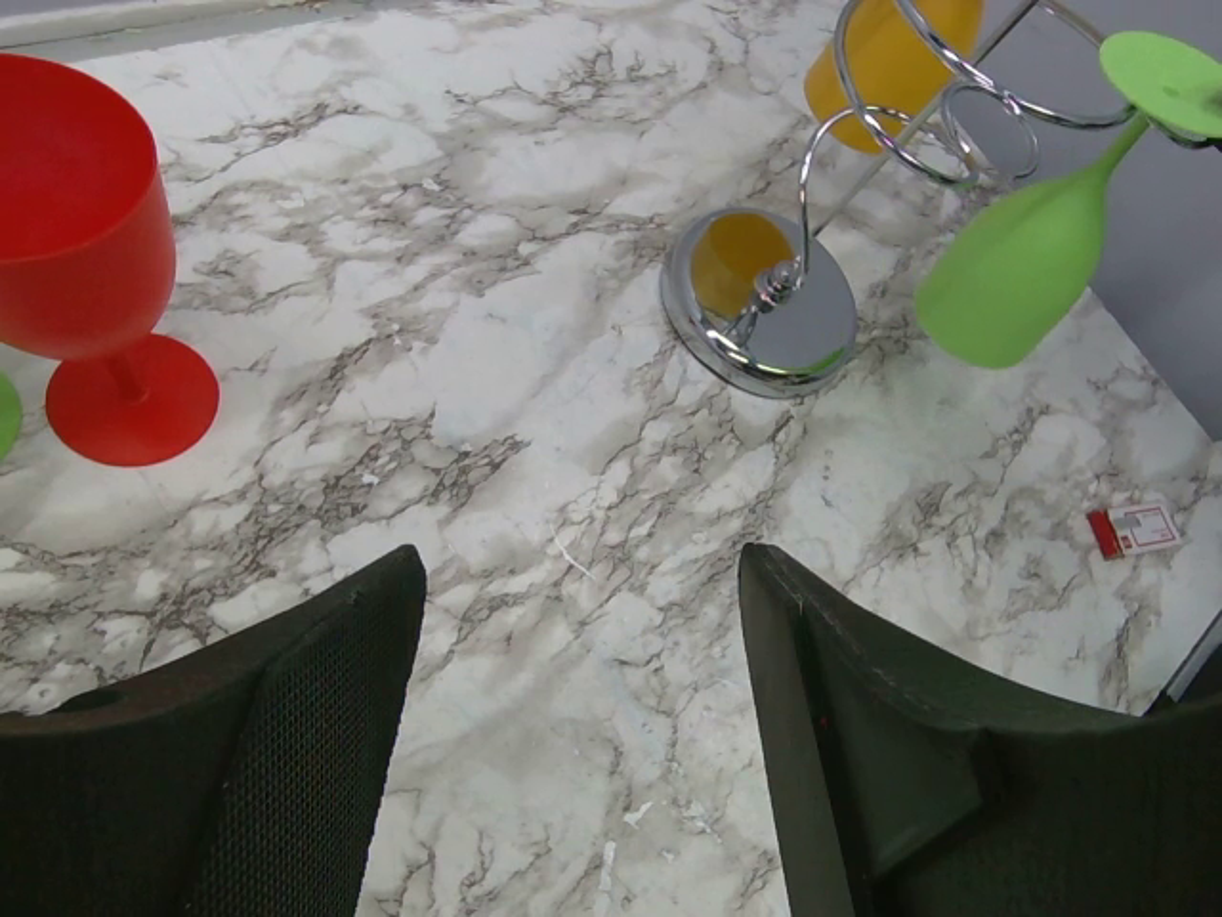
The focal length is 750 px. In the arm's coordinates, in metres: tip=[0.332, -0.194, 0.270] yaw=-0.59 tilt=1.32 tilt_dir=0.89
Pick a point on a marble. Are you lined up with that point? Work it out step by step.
Marble: pixel (430, 199)
Going straight down, the gripper lands at: (438, 712)
Gap right in the image ≈ -0.034 m
Gap up in the image ≈ 0.309 m
Image right, in the arm's axes = (cos(yaw), sin(yaw)) = (cos(-0.59), sin(-0.59)) = (0.831, -0.556)
Image up, in the arm's axes = (-sin(yaw), cos(yaw)) = (0.556, 0.831)
Move = gap right × image right + gap up × image up = -0.034 × (0.831, -0.556) + 0.309 × (0.556, 0.831) = (0.144, 0.276) m
Target = tip + move = (0.332, -0.194) + (0.144, 0.276) = (0.476, 0.082) m
Length of the move = √(0.144² + 0.276²) = 0.311 m
Lined up (within 0.02 m)? 0.311 ≥ 0.02, so no
